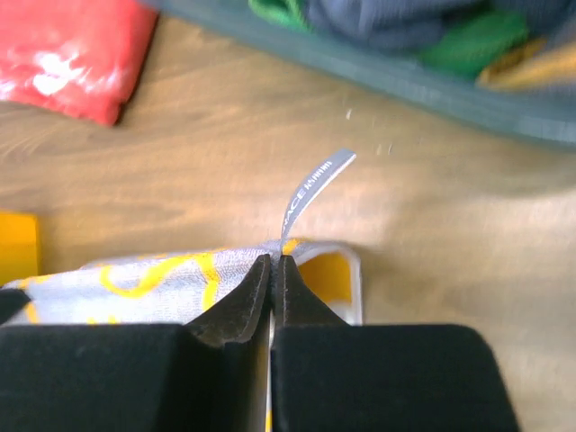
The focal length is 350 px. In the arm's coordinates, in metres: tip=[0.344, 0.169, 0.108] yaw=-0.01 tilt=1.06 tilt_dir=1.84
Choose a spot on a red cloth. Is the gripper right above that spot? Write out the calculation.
Red cloth: pixel (73, 54)
Where the gripper would land: (320, 263)
Gap right in the image ≈ -0.231 m
Gap up in the image ≈ 0.187 m
Image right, in the arm's axes = (cos(yaw), sin(yaw)) = (cos(-0.01), sin(-0.01)) = (1.000, -0.010)
Image up, in the arm's axes = (-sin(yaw), cos(yaw)) = (0.010, 1.000)
Move = gap right × image right + gap up × image up = -0.231 × (1.000, -0.010) + 0.187 × (0.010, 1.000) = (-0.229, 0.189) m
Target = tip + move = (0.344, 0.169) + (-0.229, 0.189) = (0.115, 0.358) m
Distance to move = √((-0.229)² + 0.189²) = 0.297 m
Lined up (within 0.02 m)? 0.297 ≥ 0.02, so no
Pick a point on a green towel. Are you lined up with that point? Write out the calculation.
Green towel: pixel (474, 42)
Where the gripper would land: (320, 263)
Gap right in the image ≈ 0.084 m
Gap up in the image ≈ 0.111 m
Image right, in the arm's axes = (cos(yaw), sin(yaw)) = (cos(-0.01), sin(-0.01)) = (1.000, -0.010)
Image up, in the arm's axes = (-sin(yaw), cos(yaw)) = (0.010, 1.000)
Move = gap right × image right + gap up × image up = 0.084 × (1.000, -0.010) + 0.111 × (0.010, 1.000) = (0.085, 0.110) m
Target = tip + move = (0.344, 0.169) + (0.085, 0.110) = (0.429, 0.279) m
Distance to move = √(0.085² + 0.110²) = 0.139 m
Lined up (within 0.02 m)? 0.139 ≥ 0.02, so no
